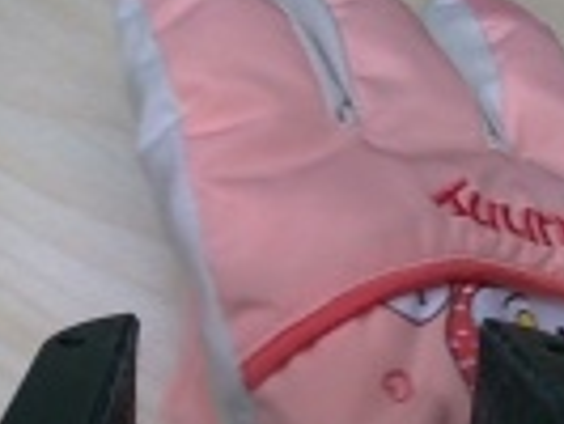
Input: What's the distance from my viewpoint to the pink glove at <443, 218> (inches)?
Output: I'd estimate 5.2 in.
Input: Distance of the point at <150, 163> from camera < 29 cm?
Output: Yes.
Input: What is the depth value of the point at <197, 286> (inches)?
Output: Approximately 5.0 in.
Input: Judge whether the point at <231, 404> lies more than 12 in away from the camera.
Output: No.
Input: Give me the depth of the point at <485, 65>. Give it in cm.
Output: Maybe 17.3 cm.
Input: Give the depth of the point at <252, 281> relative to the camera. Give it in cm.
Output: Depth: 12.4 cm.
